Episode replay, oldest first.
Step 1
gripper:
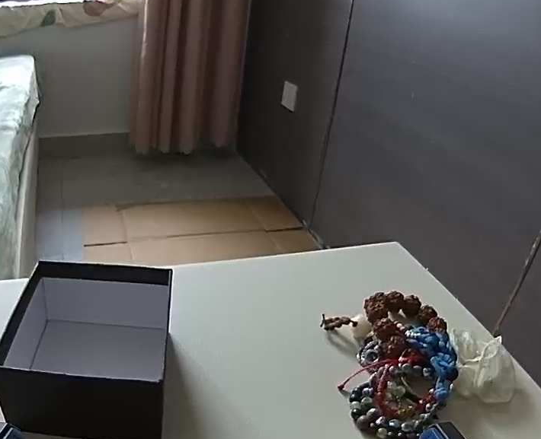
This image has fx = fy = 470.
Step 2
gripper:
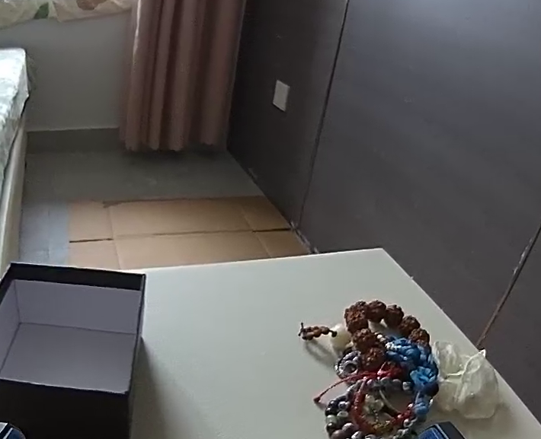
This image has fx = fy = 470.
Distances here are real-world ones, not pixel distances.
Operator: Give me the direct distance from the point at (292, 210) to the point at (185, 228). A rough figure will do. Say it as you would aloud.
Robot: thirty-four centimetres
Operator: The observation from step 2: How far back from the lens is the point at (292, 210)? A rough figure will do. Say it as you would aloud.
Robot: one hundred forty-eight centimetres
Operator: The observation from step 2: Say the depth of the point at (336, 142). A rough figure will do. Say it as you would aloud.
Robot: one hundred twenty-five centimetres
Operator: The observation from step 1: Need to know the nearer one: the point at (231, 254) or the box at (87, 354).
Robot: the box at (87, 354)
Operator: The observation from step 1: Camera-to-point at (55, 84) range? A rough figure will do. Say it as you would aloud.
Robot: one hundred sixty centimetres
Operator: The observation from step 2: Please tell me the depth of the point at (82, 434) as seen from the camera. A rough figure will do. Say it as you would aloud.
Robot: twenty-three centimetres
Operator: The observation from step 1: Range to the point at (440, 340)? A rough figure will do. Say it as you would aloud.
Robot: thirty-six centimetres
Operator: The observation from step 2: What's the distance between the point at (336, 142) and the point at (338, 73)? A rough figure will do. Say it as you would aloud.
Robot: nineteen centimetres
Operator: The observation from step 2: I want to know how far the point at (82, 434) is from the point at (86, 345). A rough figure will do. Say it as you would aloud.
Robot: ten centimetres
